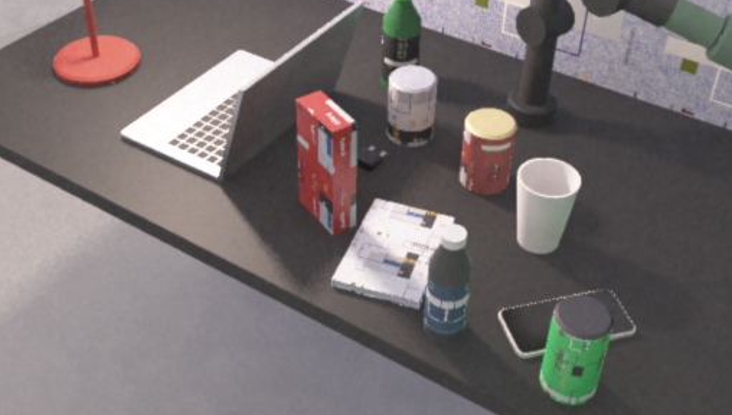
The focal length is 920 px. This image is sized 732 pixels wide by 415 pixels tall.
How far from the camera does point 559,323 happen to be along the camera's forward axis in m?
1.009

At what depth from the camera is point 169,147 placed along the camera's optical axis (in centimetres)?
141.0

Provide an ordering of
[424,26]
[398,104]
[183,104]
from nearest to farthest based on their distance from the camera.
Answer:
[398,104] → [183,104] → [424,26]

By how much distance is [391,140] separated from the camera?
1.455 meters

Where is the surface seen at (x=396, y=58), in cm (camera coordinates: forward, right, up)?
(151.5, 5.2, 24.8)

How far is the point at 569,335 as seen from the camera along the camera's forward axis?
0.999 m

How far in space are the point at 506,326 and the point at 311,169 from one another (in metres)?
0.339

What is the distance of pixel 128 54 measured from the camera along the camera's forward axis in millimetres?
1601

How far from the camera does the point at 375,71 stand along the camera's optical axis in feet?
5.273

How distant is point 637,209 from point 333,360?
1.124 meters

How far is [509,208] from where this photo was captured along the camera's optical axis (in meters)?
1.336

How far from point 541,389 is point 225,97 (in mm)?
731

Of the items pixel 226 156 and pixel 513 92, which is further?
pixel 513 92

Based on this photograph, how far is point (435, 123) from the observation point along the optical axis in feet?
4.897

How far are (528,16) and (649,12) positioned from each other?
310mm

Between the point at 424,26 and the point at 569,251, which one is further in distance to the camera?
the point at 424,26

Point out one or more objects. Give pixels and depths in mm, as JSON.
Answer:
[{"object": "bottle", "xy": [401, 35], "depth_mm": 1485}, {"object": "box", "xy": [327, 162], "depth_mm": 1211}, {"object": "can", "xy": [575, 349], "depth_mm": 1008}, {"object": "cup", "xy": [541, 209], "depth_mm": 1202}]

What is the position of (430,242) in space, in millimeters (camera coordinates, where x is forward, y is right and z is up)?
(1259, 88, -48)
